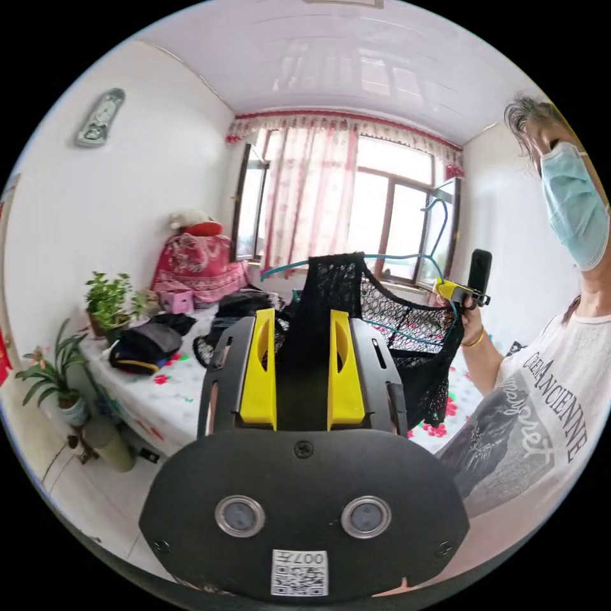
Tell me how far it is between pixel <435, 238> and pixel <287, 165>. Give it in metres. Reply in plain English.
From pixel <435, 238> to pixel <287, 165> it is 2.17 m.
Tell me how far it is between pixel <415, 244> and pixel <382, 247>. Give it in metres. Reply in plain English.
From pixel <415, 244> to pixel <382, 247> it is 0.52 m.
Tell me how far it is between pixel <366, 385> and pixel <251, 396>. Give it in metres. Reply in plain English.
From pixel <366, 385> to pixel <251, 396> it is 0.05 m.
